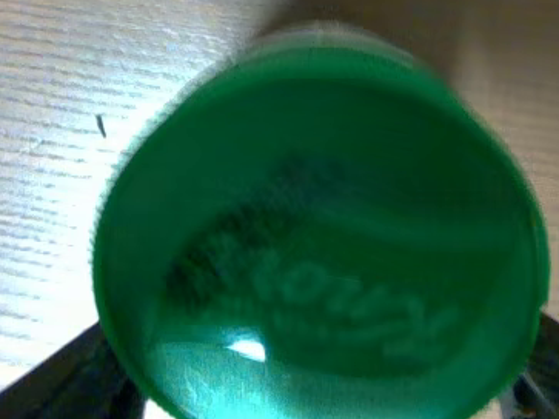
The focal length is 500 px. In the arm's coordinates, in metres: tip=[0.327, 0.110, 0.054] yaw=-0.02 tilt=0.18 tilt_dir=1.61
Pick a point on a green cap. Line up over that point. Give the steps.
Green cap: pixel (322, 265)
Going straight down, the gripper lands at: (308, 340)
Offset right in the image: about 0.002 m
Offset up in the image: about 0.025 m
Image right, in the arm's axes = (cos(yaw), sin(yaw)) = (cos(-0.02), sin(-0.02)) = (1.000, -0.020)
Image up, in the arm's axes = (-sin(yaw), cos(yaw)) = (0.020, 1.000)
Move = offset right * image right + offset up * image up = 0.002 * (1.000, -0.020) + 0.025 * (0.020, 1.000) = (0.003, 0.025) m
Goal = tip + move = (0.327, 0.110) + (0.003, 0.025) = (0.330, 0.135) m
Length of the move = sqrt(0.003^2 + 0.025^2) = 0.025 m
Lined up already (within 0.02 m)? 0.025 >= 0.02, so no
